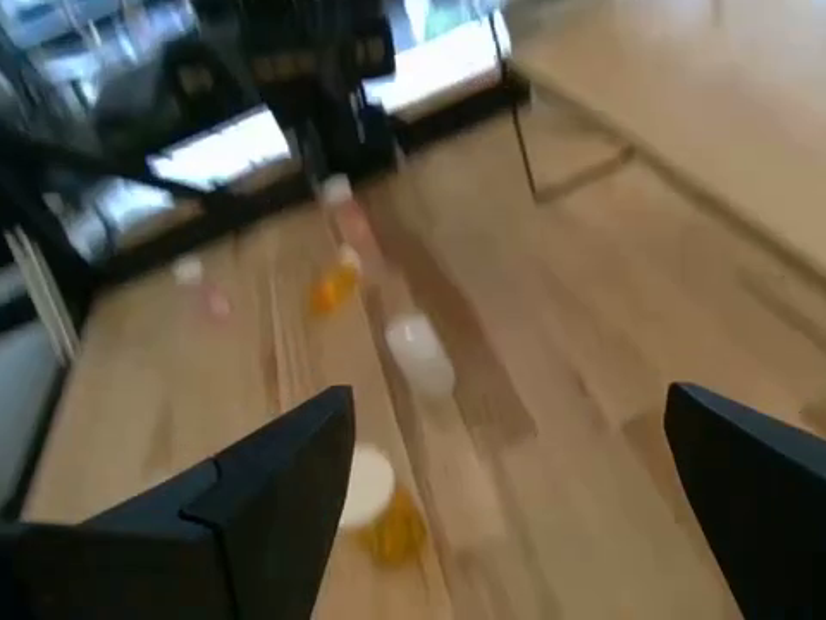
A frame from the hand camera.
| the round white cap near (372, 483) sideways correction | 0.059 m to the left |
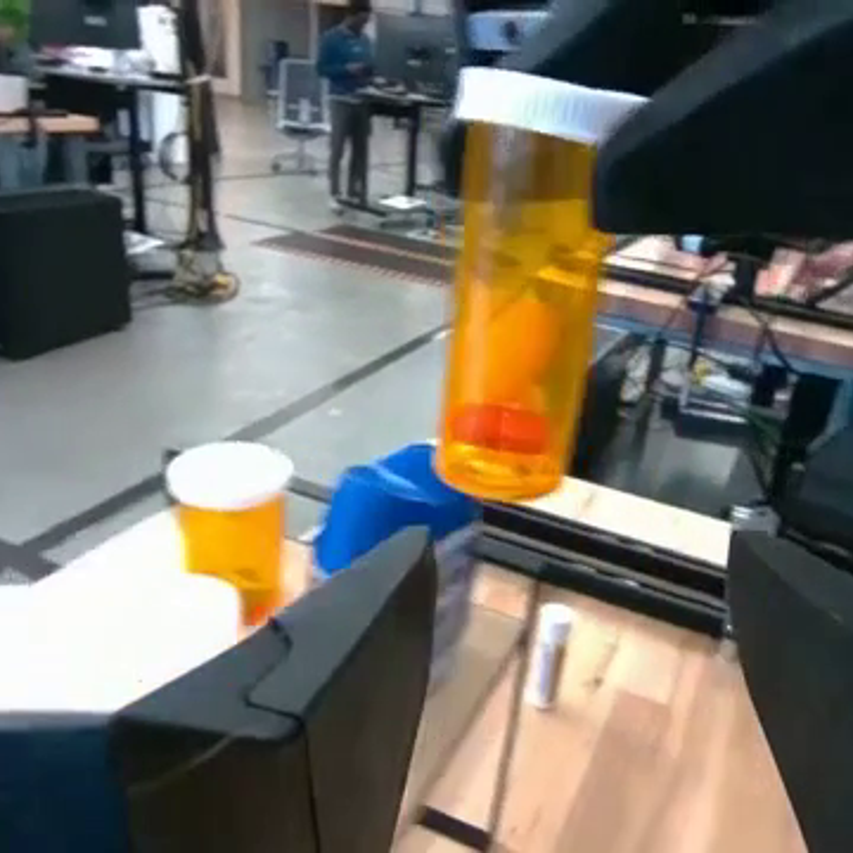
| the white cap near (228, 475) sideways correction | 0.131 m to the left |
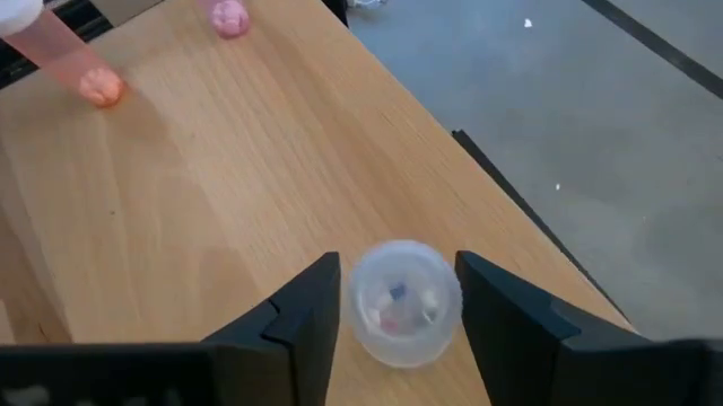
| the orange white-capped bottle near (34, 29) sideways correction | 0.158 m to the left |
